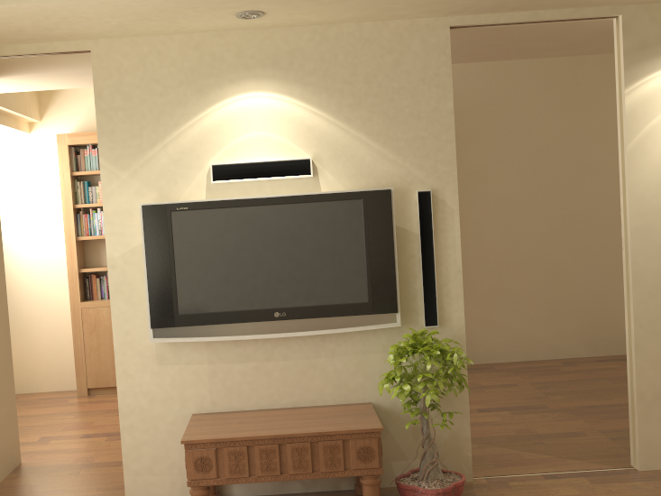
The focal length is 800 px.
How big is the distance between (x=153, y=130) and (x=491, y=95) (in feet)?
14.1

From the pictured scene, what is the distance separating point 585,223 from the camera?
309 inches

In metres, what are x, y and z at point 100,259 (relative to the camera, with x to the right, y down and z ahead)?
(-2.21, 0.11, 7.58)

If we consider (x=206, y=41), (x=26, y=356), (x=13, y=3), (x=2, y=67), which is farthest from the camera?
(x=26, y=356)

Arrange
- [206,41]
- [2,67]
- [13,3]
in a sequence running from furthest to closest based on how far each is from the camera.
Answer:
1. [2,67]
2. [206,41]
3. [13,3]

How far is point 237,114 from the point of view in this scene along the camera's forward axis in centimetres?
439

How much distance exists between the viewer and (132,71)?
4348 mm

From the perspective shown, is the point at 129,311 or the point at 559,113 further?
the point at 559,113

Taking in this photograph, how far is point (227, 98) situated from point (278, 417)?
5.78 feet

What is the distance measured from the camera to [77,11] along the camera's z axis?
3.73 meters

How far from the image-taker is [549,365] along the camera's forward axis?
25.0 feet

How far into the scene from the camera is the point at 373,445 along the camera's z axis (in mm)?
3985

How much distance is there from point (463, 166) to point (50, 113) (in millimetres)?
3976

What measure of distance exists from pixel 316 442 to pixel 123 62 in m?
2.28

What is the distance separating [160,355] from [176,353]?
91 millimetres

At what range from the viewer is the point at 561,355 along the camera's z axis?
790cm

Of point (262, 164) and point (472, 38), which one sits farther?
point (472, 38)

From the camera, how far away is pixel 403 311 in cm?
450

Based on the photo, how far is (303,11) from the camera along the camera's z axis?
13.4 feet

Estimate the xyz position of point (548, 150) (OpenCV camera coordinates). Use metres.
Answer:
(2.08, -0.93, 7.81)

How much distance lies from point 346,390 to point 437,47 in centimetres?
197

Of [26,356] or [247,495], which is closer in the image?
[247,495]

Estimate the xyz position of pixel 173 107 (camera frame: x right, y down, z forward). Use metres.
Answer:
(-0.86, -0.77, 4.37)
